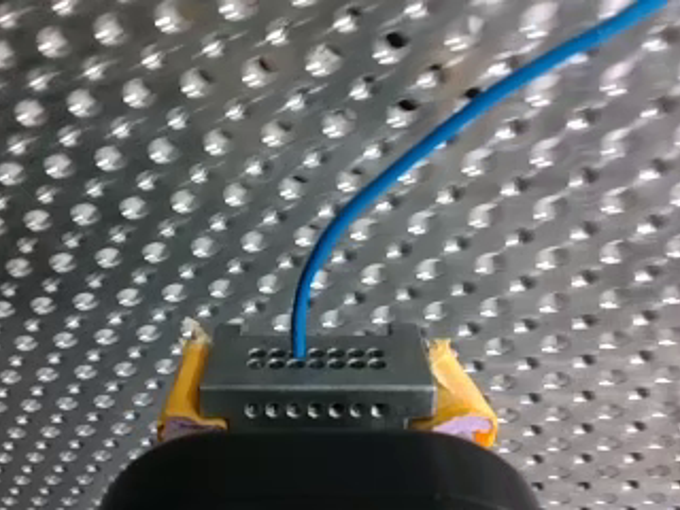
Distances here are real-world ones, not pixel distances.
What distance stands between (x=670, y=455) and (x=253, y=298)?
0.610 feet

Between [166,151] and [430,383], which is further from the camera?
[166,151]

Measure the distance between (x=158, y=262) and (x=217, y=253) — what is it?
0.025 meters

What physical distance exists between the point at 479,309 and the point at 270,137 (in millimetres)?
99

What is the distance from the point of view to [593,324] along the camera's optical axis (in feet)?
0.776

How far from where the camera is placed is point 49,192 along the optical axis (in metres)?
0.226

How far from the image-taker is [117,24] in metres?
0.188

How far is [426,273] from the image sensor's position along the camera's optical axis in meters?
0.231

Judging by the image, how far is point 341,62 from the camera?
7.41 inches

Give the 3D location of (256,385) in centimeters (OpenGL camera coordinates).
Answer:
(-1.4, -2.2, -10.8)

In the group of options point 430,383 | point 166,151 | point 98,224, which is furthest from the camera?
point 98,224

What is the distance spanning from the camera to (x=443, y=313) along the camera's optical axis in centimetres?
24.2

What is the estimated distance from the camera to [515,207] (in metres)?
0.211

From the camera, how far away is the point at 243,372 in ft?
0.364

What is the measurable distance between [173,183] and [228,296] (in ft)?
0.169

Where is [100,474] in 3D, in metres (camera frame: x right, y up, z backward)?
(-0.127, -0.117, -0.332)

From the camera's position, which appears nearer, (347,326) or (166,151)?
(166,151)

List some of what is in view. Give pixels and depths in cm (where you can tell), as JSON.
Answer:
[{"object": "dark perforated block", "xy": [319, 389], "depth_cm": 10.7}, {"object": "blue cable", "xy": [445, 132]}]
